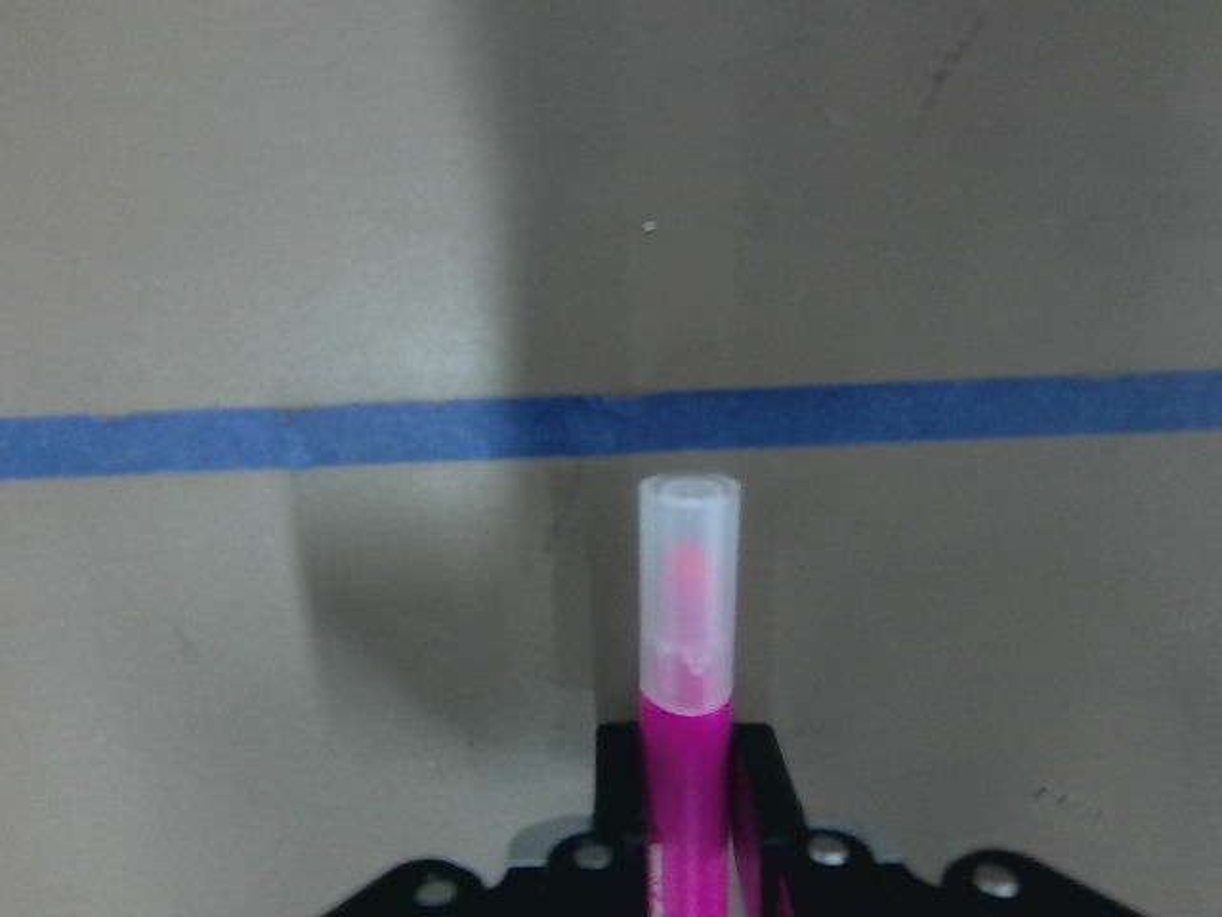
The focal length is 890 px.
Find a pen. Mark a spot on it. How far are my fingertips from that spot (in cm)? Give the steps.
Where the fingertips would meet: at (684, 779), depth ≈ 16.0 cm
Pen: at (686, 660), depth ≈ 14.0 cm
Ahead = object depth − fingertip depth = 14.0 − 16.0 = -2.0 cm
Right of the fingertips ≈ -0.1 cm
Down from the fingertips ≈ -2.6 cm
Total distance = √(ahead² + right² + down²) = √((-2.0)² + (-0.1)² + (-2.6)²) = 3.3 cm
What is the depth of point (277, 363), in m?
0.14
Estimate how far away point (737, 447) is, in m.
0.14
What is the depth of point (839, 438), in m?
0.14
